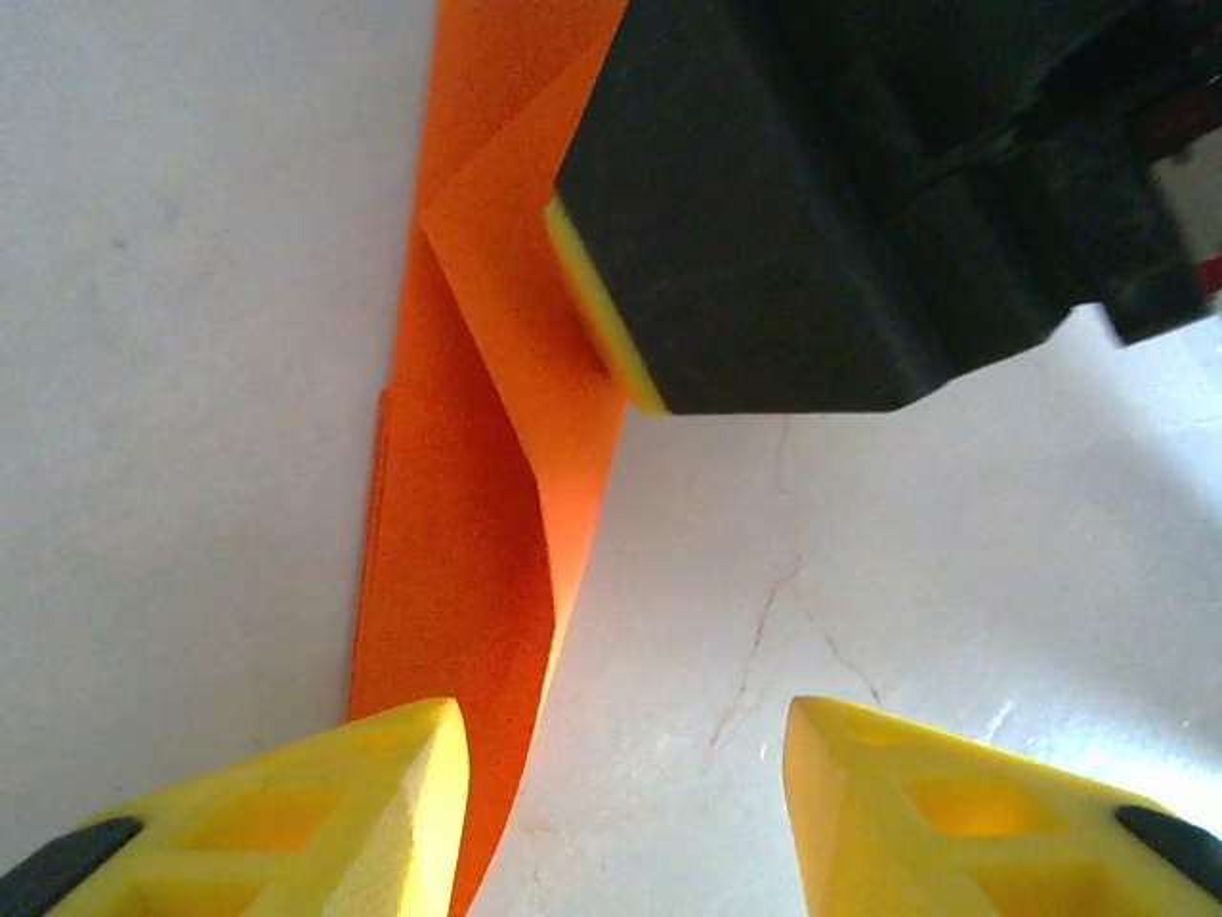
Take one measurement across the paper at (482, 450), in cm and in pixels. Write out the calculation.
Actual size: about 4.3 cm
Opposite edges: (376, 434), (609, 469)
Apparent size = sqrt((609 - 376)^2 + (469 - 434)^2) = 236 px
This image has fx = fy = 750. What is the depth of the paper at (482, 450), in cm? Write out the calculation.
Depth = focal length * actual size / apparent size = 750 * 4.3 / 236 = 13.7 cm
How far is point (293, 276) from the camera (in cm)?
12.2
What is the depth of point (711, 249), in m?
0.089
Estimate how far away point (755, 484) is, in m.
0.159
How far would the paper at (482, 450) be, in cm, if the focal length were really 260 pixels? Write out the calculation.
Depth = focal length * actual size / apparent size = 260 * 4.3 / 236 = 4.7 cm
